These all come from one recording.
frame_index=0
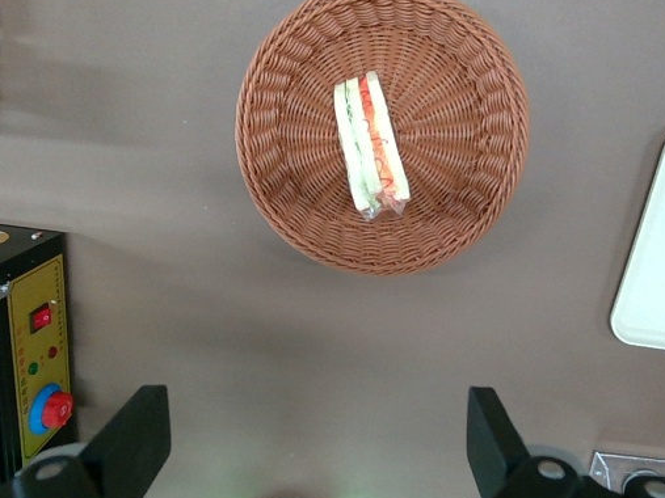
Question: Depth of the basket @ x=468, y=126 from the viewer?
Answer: 53cm

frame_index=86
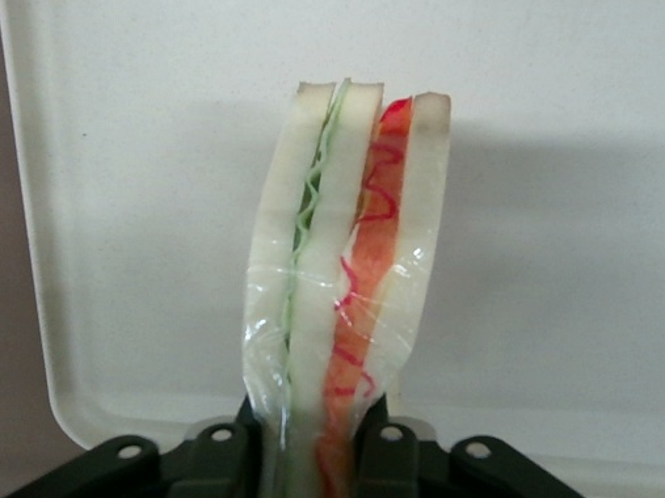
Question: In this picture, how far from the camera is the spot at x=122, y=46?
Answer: 21cm

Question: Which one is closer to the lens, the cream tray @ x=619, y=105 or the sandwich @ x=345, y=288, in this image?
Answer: the sandwich

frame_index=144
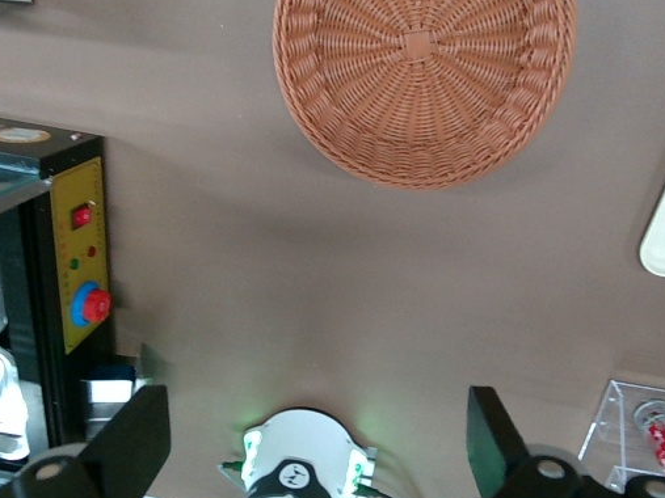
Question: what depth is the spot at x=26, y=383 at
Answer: 65cm

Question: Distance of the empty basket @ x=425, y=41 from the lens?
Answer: 52cm

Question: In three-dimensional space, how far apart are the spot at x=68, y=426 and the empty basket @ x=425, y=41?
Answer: 66cm

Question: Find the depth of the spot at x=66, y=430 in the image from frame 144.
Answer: 69cm

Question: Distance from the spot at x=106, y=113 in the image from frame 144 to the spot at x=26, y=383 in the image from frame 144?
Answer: 35cm

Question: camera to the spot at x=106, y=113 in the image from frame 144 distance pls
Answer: 62cm

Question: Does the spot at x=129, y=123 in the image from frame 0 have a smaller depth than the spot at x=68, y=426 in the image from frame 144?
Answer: yes

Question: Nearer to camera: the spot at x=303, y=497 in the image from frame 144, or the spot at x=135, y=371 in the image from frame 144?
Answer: the spot at x=303, y=497 in the image from frame 144

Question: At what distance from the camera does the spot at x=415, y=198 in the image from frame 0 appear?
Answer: 57cm

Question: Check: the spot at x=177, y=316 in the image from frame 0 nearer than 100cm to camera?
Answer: yes

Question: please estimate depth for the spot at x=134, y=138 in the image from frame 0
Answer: 58cm

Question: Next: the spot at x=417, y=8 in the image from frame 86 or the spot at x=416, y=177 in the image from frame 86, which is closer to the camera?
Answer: the spot at x=416, y=177 in the image from frame 86

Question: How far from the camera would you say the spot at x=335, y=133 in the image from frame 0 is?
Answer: 54cm

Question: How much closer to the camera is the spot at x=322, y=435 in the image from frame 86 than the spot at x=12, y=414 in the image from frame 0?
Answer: 46cm

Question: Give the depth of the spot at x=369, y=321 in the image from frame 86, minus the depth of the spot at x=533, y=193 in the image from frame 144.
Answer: -46cm

